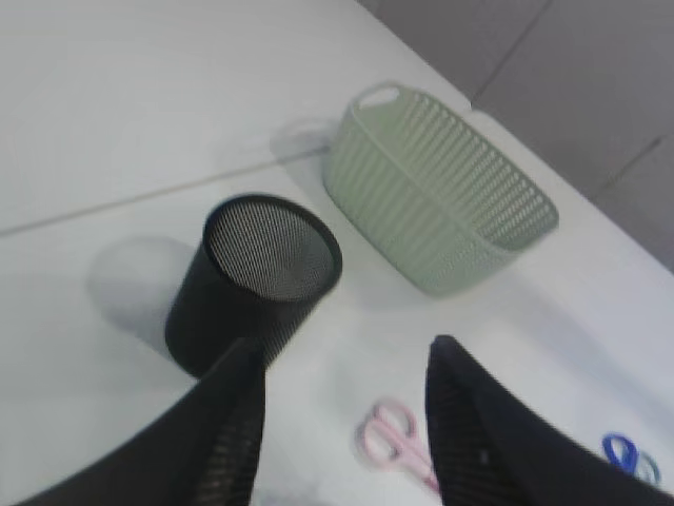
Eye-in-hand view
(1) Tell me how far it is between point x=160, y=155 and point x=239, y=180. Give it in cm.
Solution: 6.9
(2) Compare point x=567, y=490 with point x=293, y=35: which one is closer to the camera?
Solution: point x=567, y=490
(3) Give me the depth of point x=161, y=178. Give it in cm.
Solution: 42.4
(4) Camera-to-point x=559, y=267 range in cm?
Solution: 60.8
